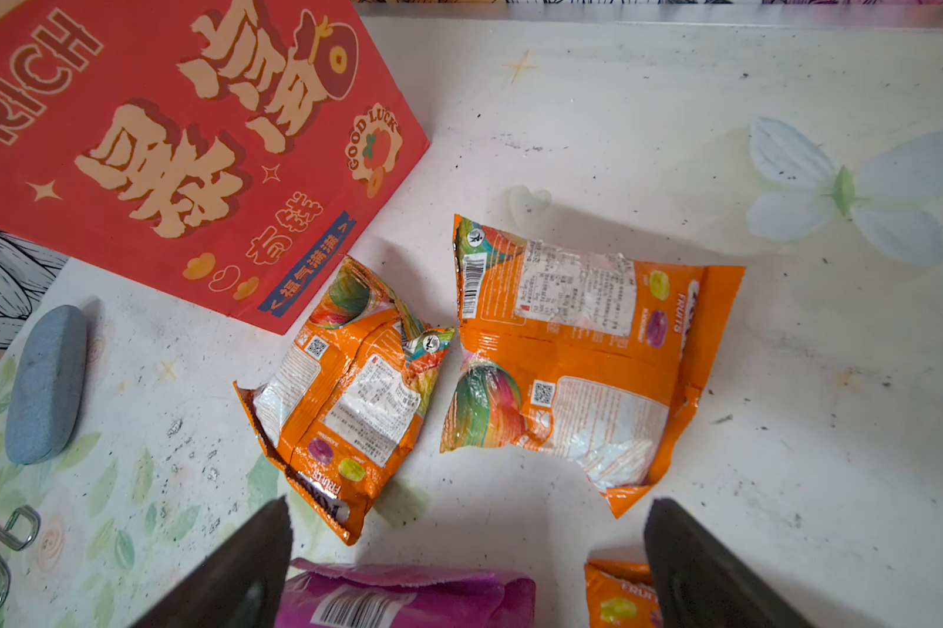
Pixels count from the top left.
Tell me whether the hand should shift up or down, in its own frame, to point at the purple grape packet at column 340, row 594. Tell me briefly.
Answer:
Shift down.
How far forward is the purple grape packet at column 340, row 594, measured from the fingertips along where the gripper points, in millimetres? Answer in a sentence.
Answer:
The forward offset of the purple grape packet at column 340, row 594 from the gripper's fingertips along the gripper's axis is 47 mm.
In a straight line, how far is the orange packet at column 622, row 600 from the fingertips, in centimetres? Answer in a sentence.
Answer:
Distance from the claw tips to the orange packet at column 622, row 600 is estimated at 13.2 cm.
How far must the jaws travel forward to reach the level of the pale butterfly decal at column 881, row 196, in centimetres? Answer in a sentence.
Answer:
The pale butterfly decal at column 881, row 196 lies ahead of the gripper tips, along the gripper axis, by 15.7 cm.
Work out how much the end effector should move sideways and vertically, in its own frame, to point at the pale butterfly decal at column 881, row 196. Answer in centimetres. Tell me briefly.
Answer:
Go 23.4 cm to the right and 3.5 cm up.
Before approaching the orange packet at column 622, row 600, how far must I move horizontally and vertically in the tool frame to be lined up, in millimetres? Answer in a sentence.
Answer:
Move the gripper 70 mm to the right and 105 mm down.
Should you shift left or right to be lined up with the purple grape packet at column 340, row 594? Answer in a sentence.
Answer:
With the gripper as reference, the purple grape packet at column 340, row 594 sits to the left.
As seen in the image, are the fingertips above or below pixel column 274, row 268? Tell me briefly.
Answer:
In the image, the fingertips are below pixel column 274, row 268.
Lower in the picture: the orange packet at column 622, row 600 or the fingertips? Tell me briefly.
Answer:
The orange packet at column 622, row 600 is lower in the picture.
